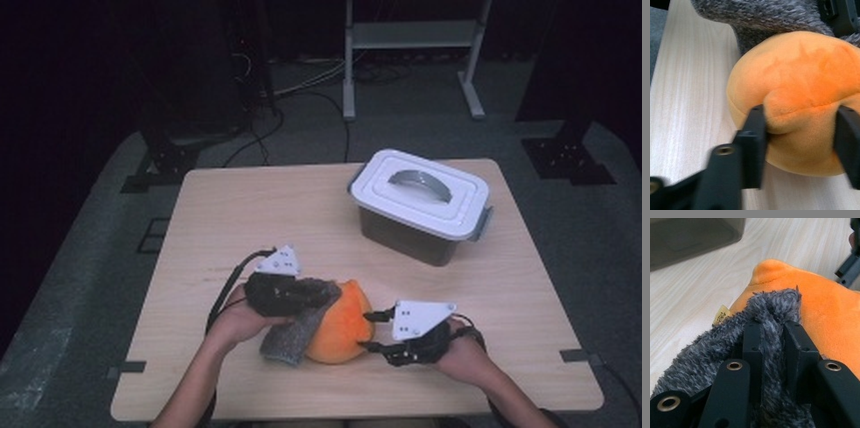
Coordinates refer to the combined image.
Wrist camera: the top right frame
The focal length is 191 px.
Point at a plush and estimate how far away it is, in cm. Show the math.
Pixel: (815, 74)
Opposite edges: (797, 173), (841, 40)
Size in the image = sqrt((841 - 797)^2 + (173 - 40)^2) = 140 px
Physical size ≈ 7.4 cm
Depth = focal length * physical size / size in the image = 191 * 7.4 / 140 = 10.1 cm
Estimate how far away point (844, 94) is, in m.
0.093
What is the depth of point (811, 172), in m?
0.106
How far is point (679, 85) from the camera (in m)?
0.199
